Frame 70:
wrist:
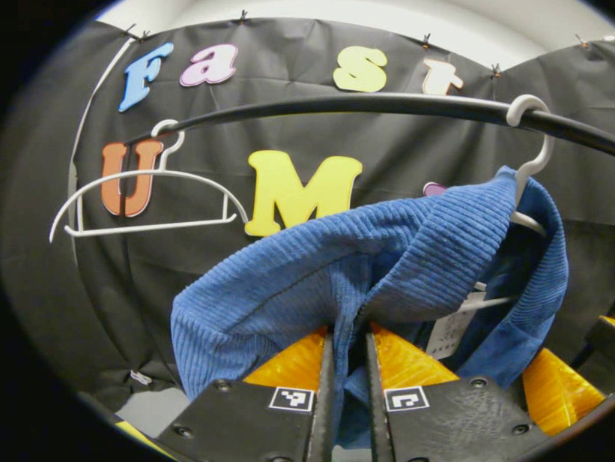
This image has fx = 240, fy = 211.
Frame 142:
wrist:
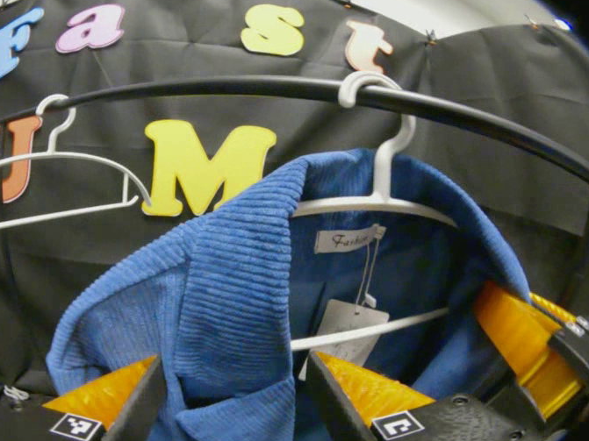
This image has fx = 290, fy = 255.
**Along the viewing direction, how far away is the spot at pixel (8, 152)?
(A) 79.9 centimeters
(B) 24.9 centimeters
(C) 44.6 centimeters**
C

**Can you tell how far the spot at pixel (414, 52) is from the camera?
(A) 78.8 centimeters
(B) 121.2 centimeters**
A

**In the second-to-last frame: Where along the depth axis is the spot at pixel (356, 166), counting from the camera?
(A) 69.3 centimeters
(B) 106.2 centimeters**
A

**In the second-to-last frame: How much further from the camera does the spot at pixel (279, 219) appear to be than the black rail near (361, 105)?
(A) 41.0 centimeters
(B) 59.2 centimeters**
B

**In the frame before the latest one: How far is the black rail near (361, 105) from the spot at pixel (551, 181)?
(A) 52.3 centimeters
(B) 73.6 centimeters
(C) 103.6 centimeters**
B

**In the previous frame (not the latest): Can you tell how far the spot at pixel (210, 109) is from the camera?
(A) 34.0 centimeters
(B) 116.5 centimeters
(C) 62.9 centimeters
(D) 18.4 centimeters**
C

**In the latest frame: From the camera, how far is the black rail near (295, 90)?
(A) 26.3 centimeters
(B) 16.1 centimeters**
B

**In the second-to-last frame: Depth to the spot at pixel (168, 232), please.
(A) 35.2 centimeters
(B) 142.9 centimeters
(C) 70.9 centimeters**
C

